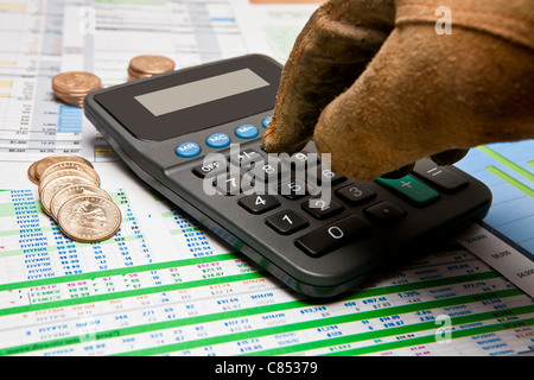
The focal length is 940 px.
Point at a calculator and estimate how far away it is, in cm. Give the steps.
Position in the image: (273, 190)
Endpoints: (88, 97), (437, 244)
Size in the image = sqrt((437 - 88)^2 + (244 - 97)^2) = 379 px
Actual size ≈ 15.6 cm
Depth = focal length * actual size / size in the image = 940 * 15.6 / 379 = 38.7 cm
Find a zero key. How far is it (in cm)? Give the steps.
Position in the image: (332, 235)
Endpoints: (299, 247), (367, 223)
Size in the image = sqrt((367 - 299)^2 + (247 - 223)^2) = 72 px
Actual size ≈ 2.7 cm
Depth = focal length * actual size / size in the image = 940 * 2.7 / 72 = 35.2 cm
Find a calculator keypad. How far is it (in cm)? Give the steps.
Position in the image: (318, 207)
Endpoints: (192, 171), (465, 185)
Size in the image = sqrt((465 - 192)^2 + (185 - 171)^2) = 273 px
Actual size ≈ 11.1 cm
Depth = focal length * actual size / size in the image = 940 * 11.1 / 273 = 38.2 cm
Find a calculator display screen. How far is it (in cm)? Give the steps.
Position in the image: (195, 97)
Endpoints: (112, 114), (278, 81)
Size in the image = sqrt((278 - 112)^2 + (114 - 81)^2) = 169 px
Actual size ≈ 8.0 cm
Depth = focal length * actual size / size in the image = 940 * 8.0 / 169 = 44.5 cm
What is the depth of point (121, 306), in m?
0.35
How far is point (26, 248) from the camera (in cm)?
37.2
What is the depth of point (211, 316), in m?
0.35
